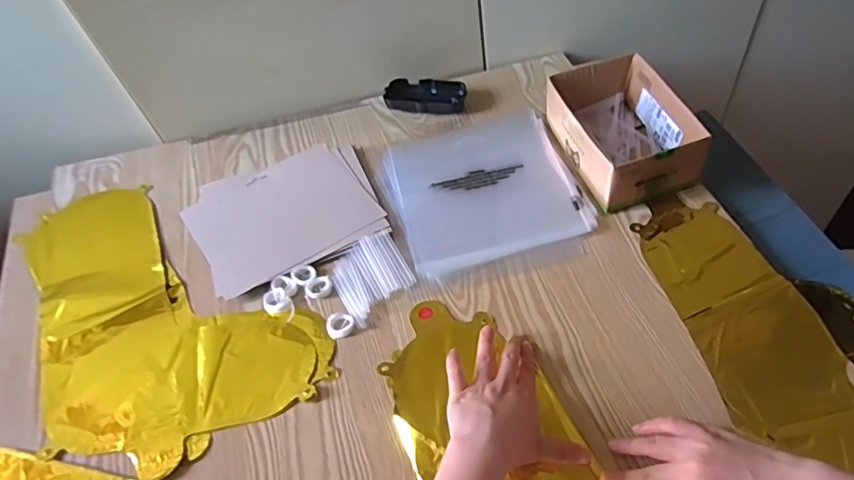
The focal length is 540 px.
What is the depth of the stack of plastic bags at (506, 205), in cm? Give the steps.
Edges: (398, 217), (567, 167)
Actual size ≈ 21.0 cm
Size in pixels = √((567 − 398)² + (217 − 167)²) = 176 px
Distance = focal length × actual size ÷ size in pixels = 540 × 21.0 ÷ 176 = 64.4 cm
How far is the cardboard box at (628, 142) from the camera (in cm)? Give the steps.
Edges: (585, 63), (671, 193)
Actual size ≈ 18.6 cm
Size in pixels = √((671 − 585)² + (193 − 63)²) = 156 px
Distance = focal length × actual size ÷ size in pixels = 540 × 18.6 ÷ 156 = 64.4 cm
